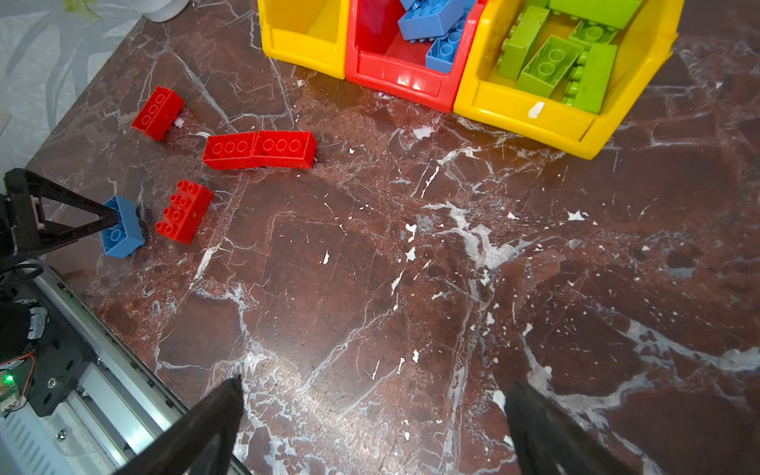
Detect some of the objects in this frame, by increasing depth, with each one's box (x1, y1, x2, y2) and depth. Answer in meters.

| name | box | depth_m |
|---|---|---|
| green toy brick | [563, 44, 618, 114] | 0.220 |
| yellow plastic bin | [454, 0, 684, 160] | 0.229 |
| green toy brick | [516, 35, 583, 98] | 0.241 |
| green toy brick | [498, 6, 550, 80] | 0.245 |
| green toy brick | [568, 20, 618, 49] | 0.248 |
| red plastic bin | [346, 0, 487, 113] | 0.263 |
| blue toy brick | [426, 16, 466, 74] | 0.272 |
| red toy brick | [253, 131, 317, 169] | 0.283 |
| red toy brick | [156, 180, 215, 244] | 0.295 |
| red toy brick | [203, 132, 259, 170] | 0.303 |
| red toy brick | [132, 86, 184, 141] | 0.348 |
| yellow plastic bin | [258, 0, 349, 79] | 0.355 |

